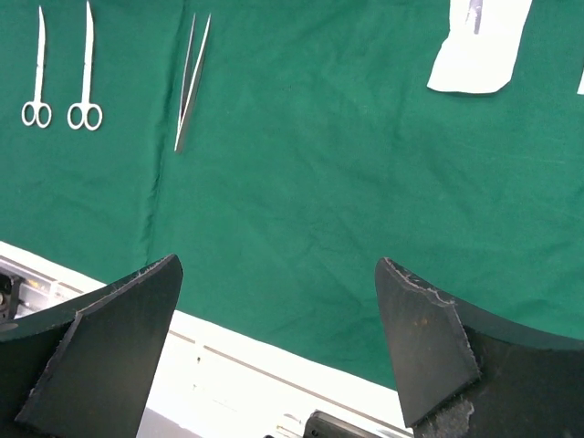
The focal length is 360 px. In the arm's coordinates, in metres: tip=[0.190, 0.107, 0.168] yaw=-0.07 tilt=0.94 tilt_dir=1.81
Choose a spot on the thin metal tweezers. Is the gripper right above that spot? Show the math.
Thin metal tweezers: pixel (192, 77)
Spot straight below the gripper: (356, 243)
Offset right in the image ≈ -0.161 m
Offset up in the image ≈ 0.157 m
Image right, in the arm's axes = (cos(yaw), sin(yaw)) = (cos(-0.07), sin(-0.07)) = (0.998, -0.070)
Image up, in the arm's axes = (-sin(yaw), cos(yaw)) = (0.070, 0.998)
Move = offset right × image right + offset up × image up = -0.161 × (0.998, -0.070) + 0.157 × (0.070, 0.998) = (-0.150, 0.168) m
New position = tip + move = (0.190, 0.107) + (-0.150, 0.168) = (0.040, 0.275) m
Distance to move = √((-0.150)² + 0.168²) = 0.225 m
Lined up (within 0.02 m)? 0.225 ≥ 0.02, so no
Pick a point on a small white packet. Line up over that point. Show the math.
Small white packet: pixel (477, 55)
Spot straight below the gripper: (356, 243)
Offset right in the image ≈ 0.087 m
Offset up in the image ≈ 0.137 m
Image right, in the arm's axes = (cos(yaw), sin(yaw)) = (cos(-0.07), sin(-0.07)) = (0.998, -0.070)
Image up, in the arm's axes = (-sin(yaw), cos(yaw)) = (0.070, 0.998)
Move = offset right × image right + offset up × image up = 0.087 × (0.998, -0.070) + 0.137 × (0.070, 0.998) = (0.096, 0.131) m
New position = tip + move = (0.190, 0.107) + (0.096, 0.131) = (0.286, 0.238) m
Distance to move = √(0.096² + 0.131²) = 0.162 m
Lined up before the move (within 0.02 m)? 0.162 ≥ 0.02, so no
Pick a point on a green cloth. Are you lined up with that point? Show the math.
Green cloth: pixel (323, 164)
Spot straight below the gripper: (356, 243)
Offset right in the image ≈ -0.029 m
Offset up in the image ≈ 0.066 m
Image right, in the arm's axes = (cos(yaw), sin(yaw)) = (cos(-0.07), sin(-0.07)) = (0.998, -0.070)
Image up, in the arm's axes = (-sin(yaw), cos(yaw)) = (0.070, 0.998)
Move = offset right × image right + offset up × image up = -0.029 × (0.998, -0.070) + 0.066 × (0.070, 0.998) = (-0.024, 0.068) m
New position = tip + move = (0.190, 0.107) + (-0.024, 0.068) = (0.166, 0.175) m
Distance to move = √((-0.024)² + 0.068²) = 0.072 m
Lined up (within 0.02 m)? 0.072 ≥ 0.02, so no
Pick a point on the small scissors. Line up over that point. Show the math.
Small scissors: pixel (84, 105)
Spot straight below the gripper: (356, 243)
Offset right in the image ≈ -0.311 m
Offset up in the image ≈ 0.147 m
Image right, in the arm's axes = (cos(yaw), sin(yaw)) = (cos(-0.07), sin(-0.07)) = (0.998, -0.070)
Image up, in the arm's axes = (-sin(yaw), cos(yaw)) = (0.070, 0.998)
Move = offset right × image right + offset up × image up = -0.311 × (0.998, -0.070) + 0.147 × (0.070, 0.998) = (-0.300, 0.168) m
New position = tip + move = (0.190, 0.107) + (-0.300, 0.168) = (-0.110, 0.275) m
Distance to move = √((-0.300)² + 0.168²) = 0.344 m
Lined up before the move (within 0.02 m)? 0.344 ≥ 0.02, so no
